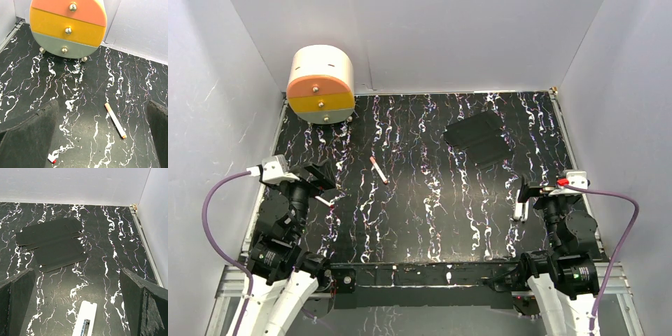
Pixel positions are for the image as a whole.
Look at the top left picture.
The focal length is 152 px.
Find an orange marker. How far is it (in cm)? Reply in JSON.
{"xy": [115, 120], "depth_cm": 47.2}
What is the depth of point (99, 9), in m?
0.429
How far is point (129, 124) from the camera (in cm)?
48.9
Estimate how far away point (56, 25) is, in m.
0.454
